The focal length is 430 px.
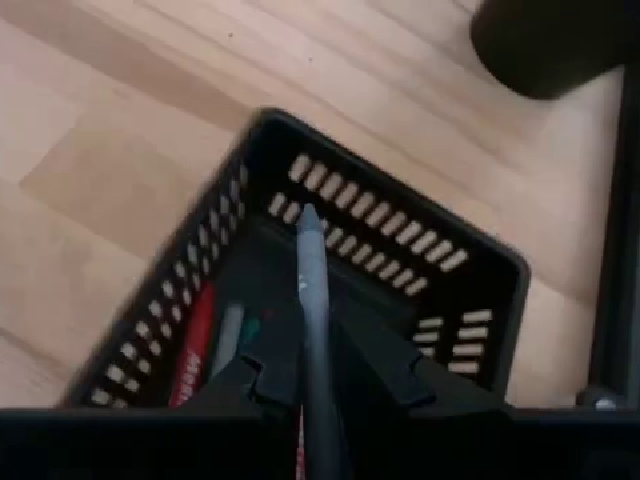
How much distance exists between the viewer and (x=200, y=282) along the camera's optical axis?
5.95 inches

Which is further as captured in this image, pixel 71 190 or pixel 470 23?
pixel 470 23

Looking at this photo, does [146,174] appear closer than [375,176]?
No

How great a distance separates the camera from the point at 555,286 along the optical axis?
23.9 cm

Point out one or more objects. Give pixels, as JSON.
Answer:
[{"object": "dark grey pen", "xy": [310, 272]}, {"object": "black mesh bin", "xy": [388, 240]}]

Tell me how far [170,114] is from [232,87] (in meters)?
0.04

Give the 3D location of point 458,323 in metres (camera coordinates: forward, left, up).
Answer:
(0.172, -0.053, -0.032)

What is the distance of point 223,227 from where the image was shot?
0.15 meters

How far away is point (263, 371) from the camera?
6.8 cm

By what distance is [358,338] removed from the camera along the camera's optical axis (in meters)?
0.08

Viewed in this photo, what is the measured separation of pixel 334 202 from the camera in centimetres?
16.8

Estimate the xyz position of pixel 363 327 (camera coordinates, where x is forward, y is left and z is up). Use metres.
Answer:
(0.090, -0.009, -0.018)

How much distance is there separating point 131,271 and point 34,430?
0.14 m

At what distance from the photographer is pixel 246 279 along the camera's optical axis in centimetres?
17.8

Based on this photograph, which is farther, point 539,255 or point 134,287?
point 539,255

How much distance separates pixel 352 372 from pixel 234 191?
0.269ft

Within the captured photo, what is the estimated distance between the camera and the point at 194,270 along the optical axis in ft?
0.46

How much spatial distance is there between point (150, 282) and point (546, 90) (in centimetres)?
27.2
